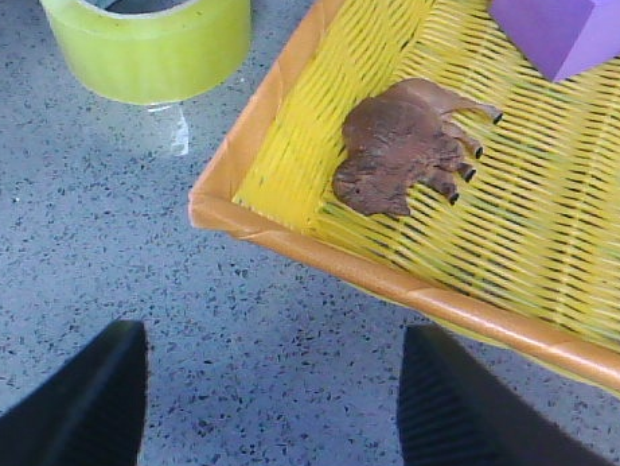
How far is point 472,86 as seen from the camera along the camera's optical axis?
1.136 feet

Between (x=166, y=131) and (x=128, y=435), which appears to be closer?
(x=128, y=435)

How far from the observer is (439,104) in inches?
12.24

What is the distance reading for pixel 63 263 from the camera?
0.298 m

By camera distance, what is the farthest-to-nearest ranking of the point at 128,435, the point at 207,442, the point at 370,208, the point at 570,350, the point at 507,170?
the point at 507,170 > the point at 370,208 > the point at 207,442 > the point at 570,350 > the point at 128,435

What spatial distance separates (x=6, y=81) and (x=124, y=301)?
15.0cm

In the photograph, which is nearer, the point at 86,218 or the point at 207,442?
the point at 207,442

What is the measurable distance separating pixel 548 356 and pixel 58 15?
0.265 m

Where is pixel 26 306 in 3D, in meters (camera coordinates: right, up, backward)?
(-0.124, -0.032, -0.287)

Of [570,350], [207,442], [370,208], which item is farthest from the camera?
[370,208]

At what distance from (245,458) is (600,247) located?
176 mm

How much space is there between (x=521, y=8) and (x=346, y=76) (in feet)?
0.363

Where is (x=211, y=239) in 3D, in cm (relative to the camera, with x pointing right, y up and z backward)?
(-4.6, -0.3, -30.5)

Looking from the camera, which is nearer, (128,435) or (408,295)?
(128,435)

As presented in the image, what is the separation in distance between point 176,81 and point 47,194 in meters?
0.088

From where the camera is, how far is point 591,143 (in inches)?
12.98

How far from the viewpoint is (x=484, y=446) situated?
0.265 feet

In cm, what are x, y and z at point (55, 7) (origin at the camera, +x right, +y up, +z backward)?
(-12.5, 11.1, -31.9)

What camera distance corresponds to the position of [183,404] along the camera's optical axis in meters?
0.266

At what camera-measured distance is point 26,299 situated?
28.8cm

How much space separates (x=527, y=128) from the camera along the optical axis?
0.333 meters

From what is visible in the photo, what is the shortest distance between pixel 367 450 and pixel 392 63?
18.9 centimetres

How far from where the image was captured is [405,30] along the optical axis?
34.9cm
